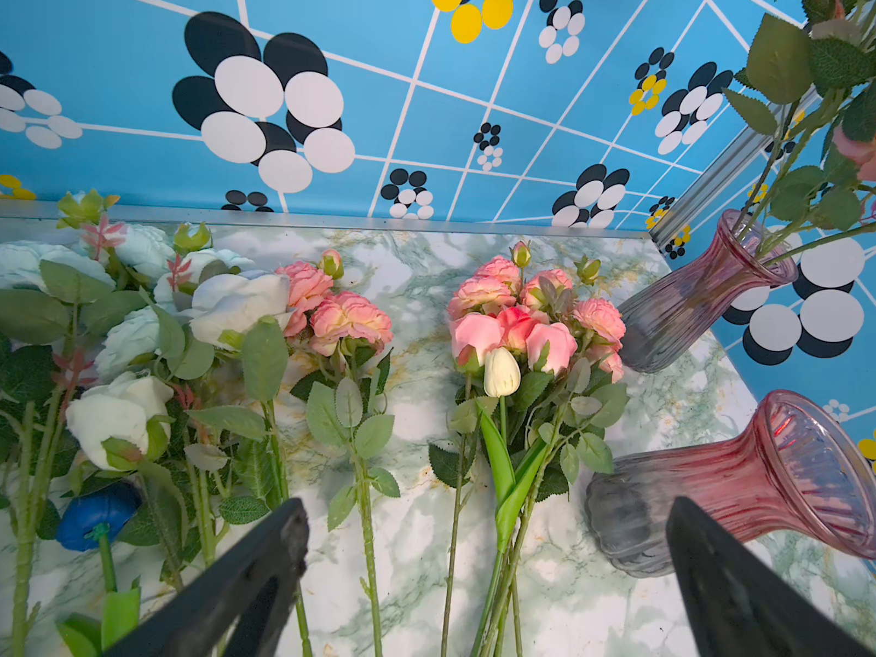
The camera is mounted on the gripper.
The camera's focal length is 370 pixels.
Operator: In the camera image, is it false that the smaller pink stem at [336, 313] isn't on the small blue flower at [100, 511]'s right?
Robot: yes
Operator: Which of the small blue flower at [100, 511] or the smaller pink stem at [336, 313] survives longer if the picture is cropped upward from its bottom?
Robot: the smaller pink stem
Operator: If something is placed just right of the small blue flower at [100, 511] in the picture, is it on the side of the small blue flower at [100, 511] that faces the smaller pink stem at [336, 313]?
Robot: yes
